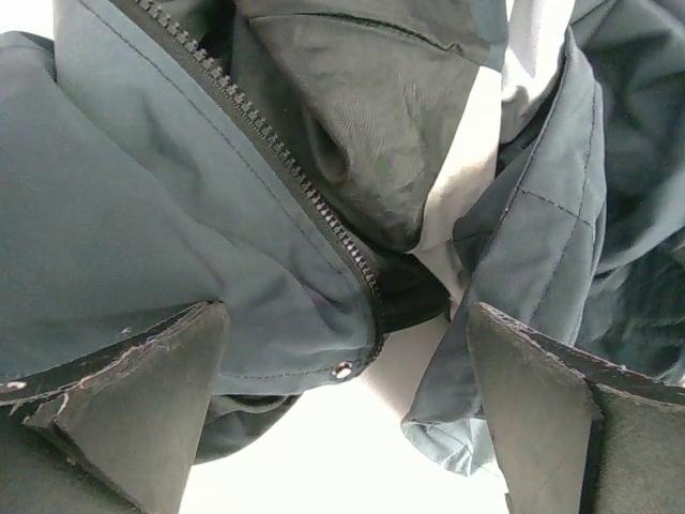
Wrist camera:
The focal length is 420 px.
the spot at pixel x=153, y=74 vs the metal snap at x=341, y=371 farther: The metal snap at x=341, y=371
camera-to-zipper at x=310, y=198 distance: 5 inches
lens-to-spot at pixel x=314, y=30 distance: 5 inches
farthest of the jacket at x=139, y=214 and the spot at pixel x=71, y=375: The jacket at x=139, y=214
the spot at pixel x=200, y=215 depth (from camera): 5 inches
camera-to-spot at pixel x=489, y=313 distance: 5 inches
